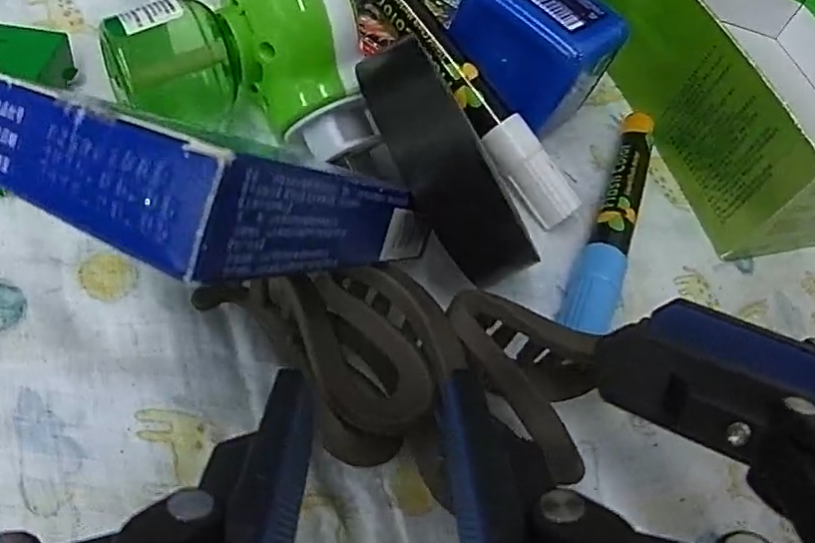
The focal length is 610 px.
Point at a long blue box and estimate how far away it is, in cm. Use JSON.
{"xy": [187, 204], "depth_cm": 7.2}
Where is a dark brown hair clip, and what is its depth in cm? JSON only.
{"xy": [376, 373], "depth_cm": 13.5}
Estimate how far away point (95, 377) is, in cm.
13.5
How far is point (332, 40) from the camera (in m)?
0.168
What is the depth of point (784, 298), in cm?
23.6
